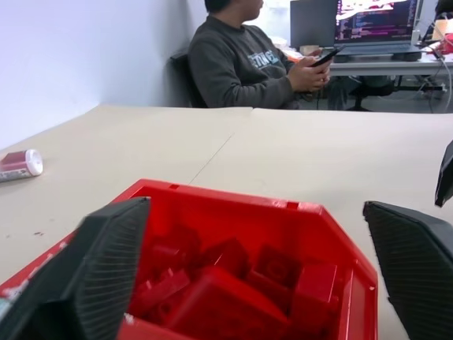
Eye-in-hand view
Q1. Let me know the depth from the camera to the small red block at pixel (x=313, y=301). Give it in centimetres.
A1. 17.7 cm

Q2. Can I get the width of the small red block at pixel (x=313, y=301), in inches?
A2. 1.0 in

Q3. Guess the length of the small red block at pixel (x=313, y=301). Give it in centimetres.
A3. 4.2 cm

